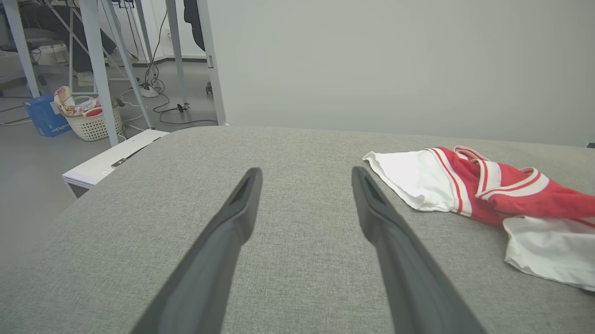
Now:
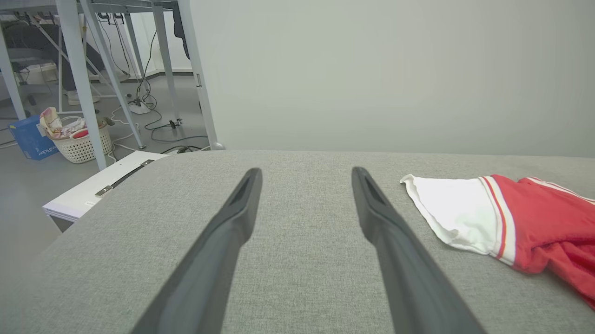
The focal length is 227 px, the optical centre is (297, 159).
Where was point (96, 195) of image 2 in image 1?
[112, 166]
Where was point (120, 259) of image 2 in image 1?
[149, 202]
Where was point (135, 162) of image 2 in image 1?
[147, 139]
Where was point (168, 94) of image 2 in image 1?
[176, 79]
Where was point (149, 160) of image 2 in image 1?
[160, 137]
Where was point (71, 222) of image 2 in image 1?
[87, 190]
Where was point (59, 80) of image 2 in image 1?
[69, 61]
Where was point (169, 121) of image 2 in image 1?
[177, 105]
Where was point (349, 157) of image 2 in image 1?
[348, 134]
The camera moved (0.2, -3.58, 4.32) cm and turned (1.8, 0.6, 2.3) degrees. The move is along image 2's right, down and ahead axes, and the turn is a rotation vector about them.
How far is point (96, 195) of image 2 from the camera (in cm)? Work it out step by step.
Same point in image 1: (112, 166)
Lens distortion: too large to triangulate
Depth by eye: about 60.1 cm
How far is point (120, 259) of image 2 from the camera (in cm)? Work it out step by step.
Same point in image 1: (149, 202)
Lens distortion: too large to triangulate
Depth by eye: about 23.3 cm
